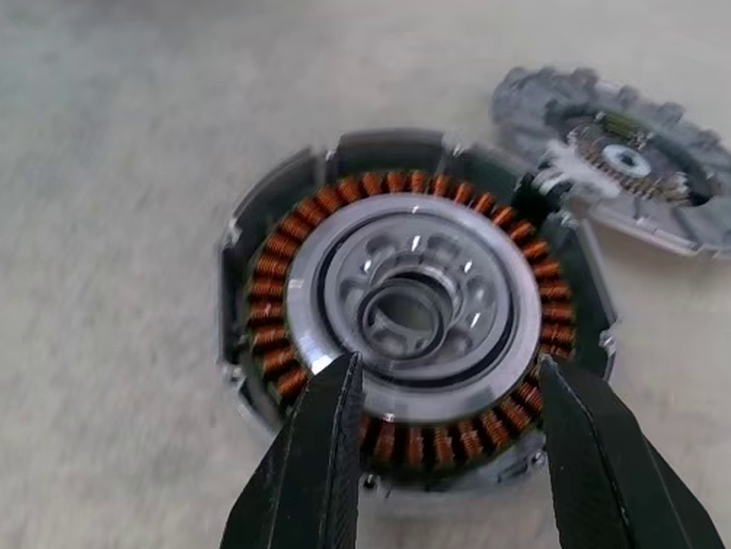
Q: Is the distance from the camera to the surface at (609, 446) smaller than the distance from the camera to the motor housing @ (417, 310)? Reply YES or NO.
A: YES
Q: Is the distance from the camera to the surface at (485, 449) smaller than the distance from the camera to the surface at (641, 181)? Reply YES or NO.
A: YES
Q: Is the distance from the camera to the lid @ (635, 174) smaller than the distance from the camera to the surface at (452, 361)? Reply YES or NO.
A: NO
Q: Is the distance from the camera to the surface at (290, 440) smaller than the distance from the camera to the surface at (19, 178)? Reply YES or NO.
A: YES
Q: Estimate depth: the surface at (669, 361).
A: about 15.5cm
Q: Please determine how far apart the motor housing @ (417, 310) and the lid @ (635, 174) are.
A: about 8.9cm
